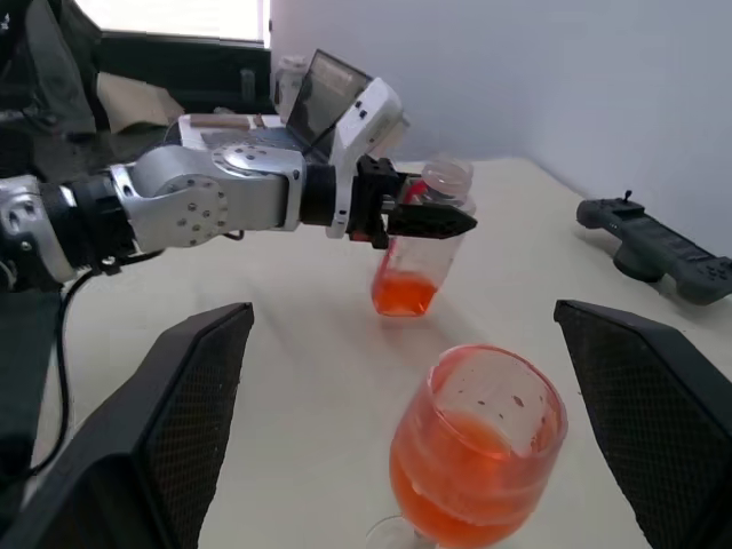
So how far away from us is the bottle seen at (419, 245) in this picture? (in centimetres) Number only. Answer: 39.3
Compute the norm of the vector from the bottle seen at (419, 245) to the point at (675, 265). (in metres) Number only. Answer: 0.354
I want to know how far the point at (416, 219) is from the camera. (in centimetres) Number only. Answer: 35.9
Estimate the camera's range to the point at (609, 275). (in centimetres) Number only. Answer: 59.5
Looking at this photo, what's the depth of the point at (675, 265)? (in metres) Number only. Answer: 0.533
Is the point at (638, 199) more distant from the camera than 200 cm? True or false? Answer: False
